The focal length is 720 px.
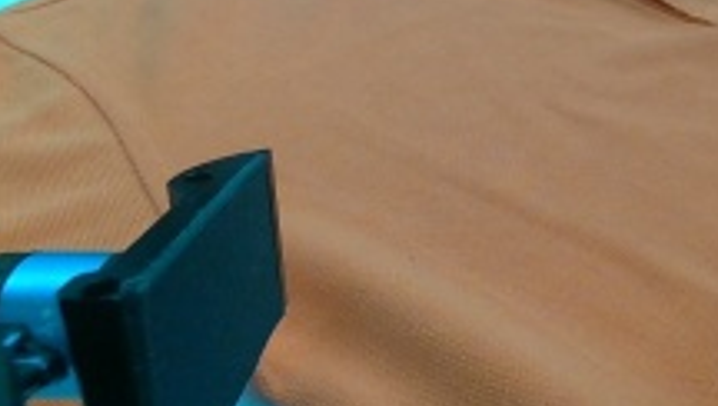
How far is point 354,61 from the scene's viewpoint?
24.8 centimetres

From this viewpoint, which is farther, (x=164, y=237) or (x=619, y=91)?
(x=619, y=91)

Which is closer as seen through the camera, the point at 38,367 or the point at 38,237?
the point at 38,367

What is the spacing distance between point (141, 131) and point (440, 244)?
0.10 metres

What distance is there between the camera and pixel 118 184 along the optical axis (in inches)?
8.10

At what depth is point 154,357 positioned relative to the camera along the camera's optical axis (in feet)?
0.24

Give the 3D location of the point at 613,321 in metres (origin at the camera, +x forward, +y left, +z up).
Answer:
(0.151, -0.055, -0.026)

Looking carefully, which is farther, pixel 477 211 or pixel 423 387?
pixel 477 211

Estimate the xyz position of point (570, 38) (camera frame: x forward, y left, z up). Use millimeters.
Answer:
(245, -75, 58)

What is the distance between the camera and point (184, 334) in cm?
8.0

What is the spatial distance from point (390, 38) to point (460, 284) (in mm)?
122

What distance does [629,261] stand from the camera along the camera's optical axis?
0.535 ft

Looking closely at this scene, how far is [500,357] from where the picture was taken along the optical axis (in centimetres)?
14.6

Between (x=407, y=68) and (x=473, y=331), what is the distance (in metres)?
0.11

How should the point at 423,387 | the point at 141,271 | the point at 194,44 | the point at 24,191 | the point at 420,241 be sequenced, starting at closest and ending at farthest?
the point at 141,271 < the point at 423,387 < the point at 420,241 < the point at 24,191 < the point at 194,44

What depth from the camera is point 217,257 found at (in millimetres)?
88

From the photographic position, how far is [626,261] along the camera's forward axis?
0.535ft

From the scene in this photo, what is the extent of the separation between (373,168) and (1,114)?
0.12 m

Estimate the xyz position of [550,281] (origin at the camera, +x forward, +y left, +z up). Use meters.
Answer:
(0.161, -0.044, -0.018)

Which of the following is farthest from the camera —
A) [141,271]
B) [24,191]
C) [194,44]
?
[194,44]

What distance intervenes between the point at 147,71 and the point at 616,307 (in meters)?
0.17

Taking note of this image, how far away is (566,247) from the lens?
169mm

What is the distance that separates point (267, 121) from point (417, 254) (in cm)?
7.4
